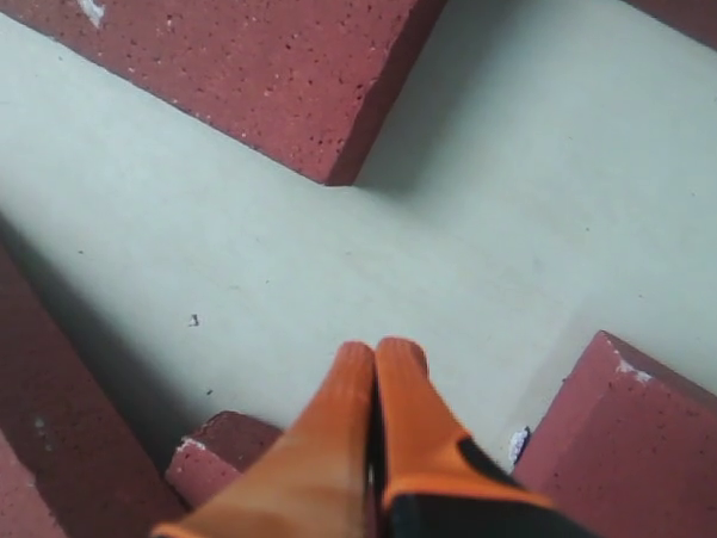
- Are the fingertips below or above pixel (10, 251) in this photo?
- below
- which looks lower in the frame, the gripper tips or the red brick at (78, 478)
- the red brick at (78, 478)
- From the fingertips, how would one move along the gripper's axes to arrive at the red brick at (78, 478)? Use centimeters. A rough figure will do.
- 11 centimetres left, 9 centimetres down and 7 centimetres forward
